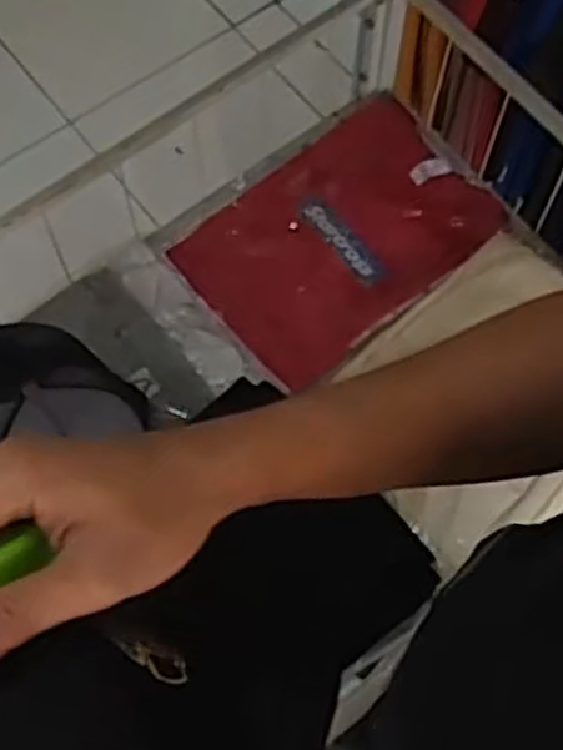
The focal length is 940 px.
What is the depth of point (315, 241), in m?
1.137
